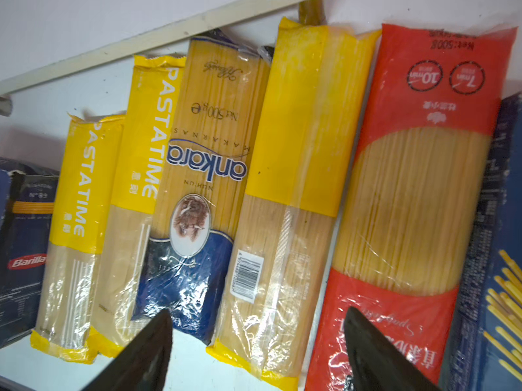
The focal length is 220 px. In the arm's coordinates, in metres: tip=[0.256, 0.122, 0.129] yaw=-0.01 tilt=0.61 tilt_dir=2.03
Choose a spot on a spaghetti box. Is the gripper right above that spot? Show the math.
Spaghetti box: pixel (4, 192)
Going straight down, the gripper lands at: (285, 266)
Offset right in the picture ≈ -0.288 m
Offset up in the picture ≈ 0.063 m
Picture right, in the arm's axes = (cos(yaw), sin(yaw)) = (cos(-0.01), sin(-0.01)) = (1.000, -0.010)
Picture up, in the arm's axes = (-sin(yaw), cos(yaw)) = (0.010, 1.000)
Move = offset right × picture right + offset up × picture up = -0.288 × (1.000, -0.010) + 0.063 × (0.010, 1.000) = (-0.287, 0.066) m
Target = tip + move = (0.256, 0.122) + (-0.287, 0.066) = (-0.031, 0.188) m
Length of the move = √((-0.287)² + 0.066²) = 0.294 m
Lined up (within 0.02 m)? 0.294 ≥ 0.02, so no
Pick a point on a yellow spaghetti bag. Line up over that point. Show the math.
Yellow spaghetti bag: pixel (94, 139)
Going straight down, the gripper lands at: (285, 266)
Offset right in the picture ≈ -0.213 m
Offset up in the picture ≈ 0.120 m
Picture right, in the arm's axes = (cos(yaw), sin(yaw)) = (cos(-0.01), sin(-0.01)) = (1.000, -0.010)
Picture up, in the arm's axes = (-sin(yaw), cos(yaw)) = (0.010, 1.000)
Move = offset right × picture right + offset up × picture up = -0.213 × (1.000, -0.010) + 0.120 × (0.010, 1.000) = (-0.212, 0.122) m
Target = tip + move = (0.256, 0.122) + (-0.212, 0.122) = (0.044, 0.244) m
Length of the move = √((-0.212)² + 0.122²) = 0.245 m
Lined up before moving (within 0.02 m)? 0.245 ≥ 0.02, so no
